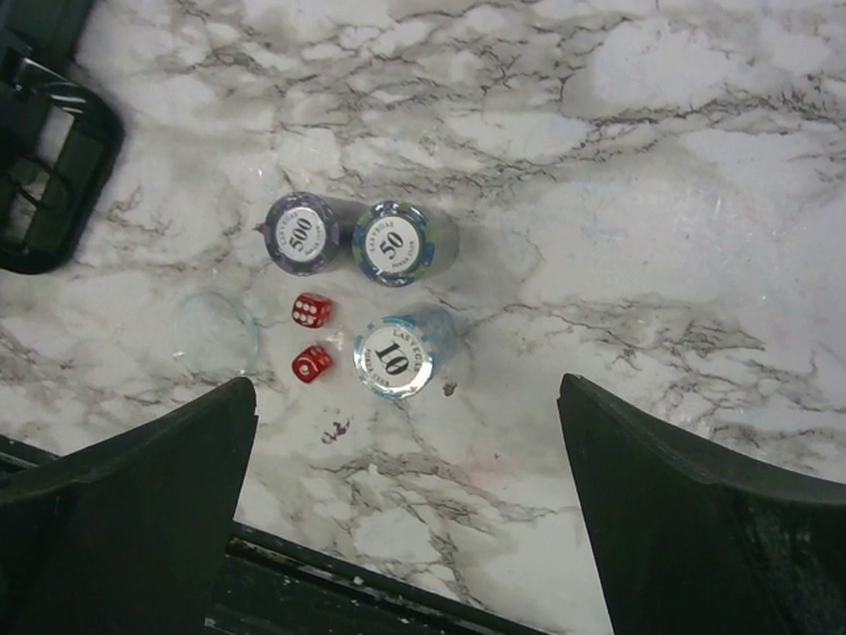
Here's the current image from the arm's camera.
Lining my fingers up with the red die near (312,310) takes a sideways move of 61 mm to the left.
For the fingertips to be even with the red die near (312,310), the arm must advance 122 mm.
